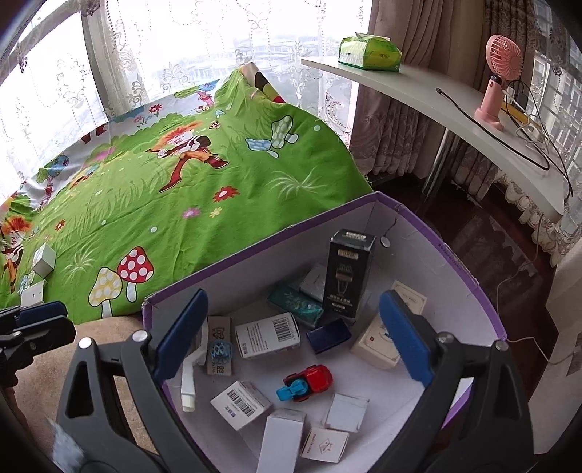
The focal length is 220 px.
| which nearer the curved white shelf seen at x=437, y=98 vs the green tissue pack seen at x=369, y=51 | the curved white shelf |
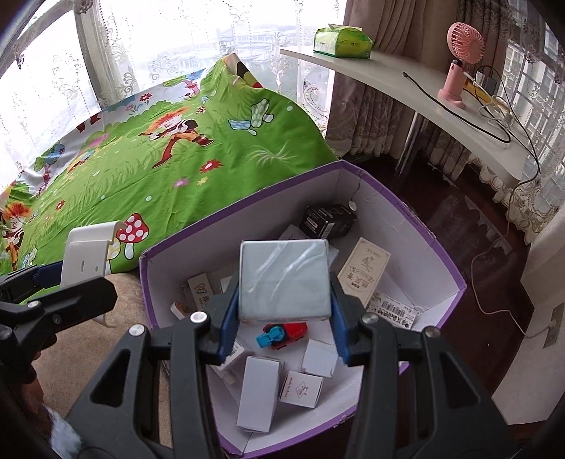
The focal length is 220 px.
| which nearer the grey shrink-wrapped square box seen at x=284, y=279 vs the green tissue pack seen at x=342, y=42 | the grey shrink-wrapped square box |
